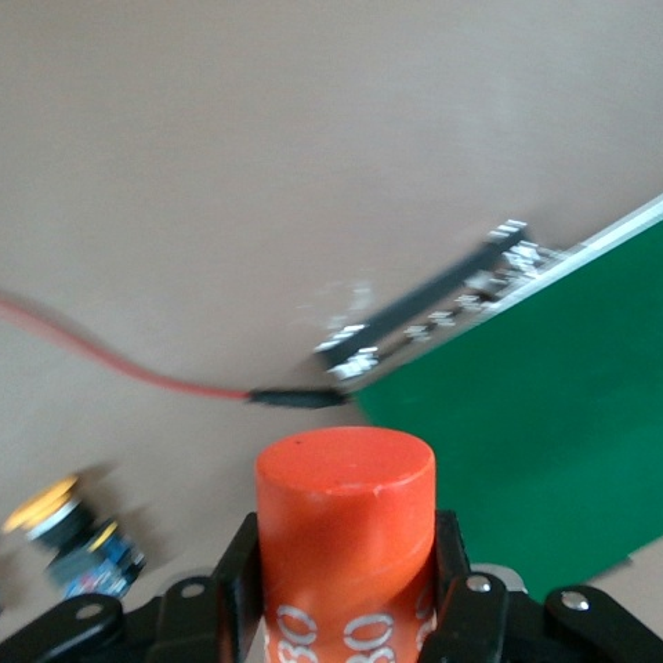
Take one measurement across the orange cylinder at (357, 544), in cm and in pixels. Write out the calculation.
True size ≈ 4.2 cm
Endpoints: (260, 544), (433, 544)
Apparent size = 433 - 260 = 173 px
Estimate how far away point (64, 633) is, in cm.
9.9
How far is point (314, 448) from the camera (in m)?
0.145
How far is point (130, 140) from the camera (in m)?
0.301
